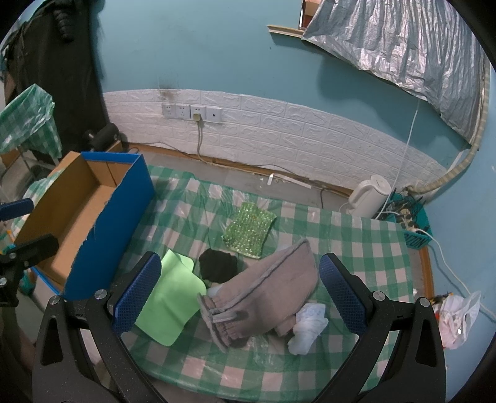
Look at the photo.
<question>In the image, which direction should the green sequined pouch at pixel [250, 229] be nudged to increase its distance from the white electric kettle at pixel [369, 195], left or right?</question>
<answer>left</answer>
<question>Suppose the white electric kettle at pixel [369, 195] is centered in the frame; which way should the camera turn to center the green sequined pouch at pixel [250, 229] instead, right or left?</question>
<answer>left</answer>
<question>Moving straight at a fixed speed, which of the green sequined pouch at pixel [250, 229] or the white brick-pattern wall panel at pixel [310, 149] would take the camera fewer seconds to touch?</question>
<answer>the green sequined pouch</answer>
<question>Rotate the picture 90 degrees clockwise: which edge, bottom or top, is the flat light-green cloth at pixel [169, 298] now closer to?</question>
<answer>top</answer>
